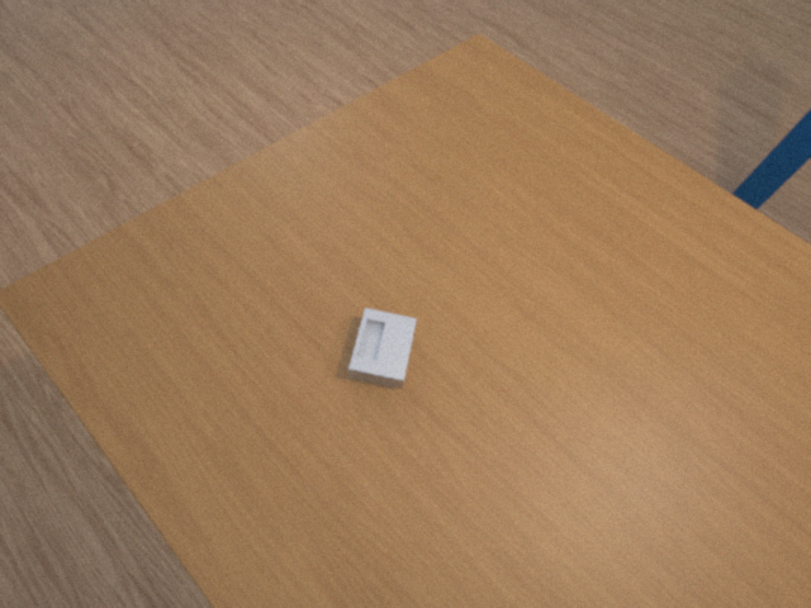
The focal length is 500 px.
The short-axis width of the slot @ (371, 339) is 2.1 centimetres.
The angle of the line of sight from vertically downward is 31°.
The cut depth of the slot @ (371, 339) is 0.8 centimetres.
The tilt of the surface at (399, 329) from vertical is 90°.
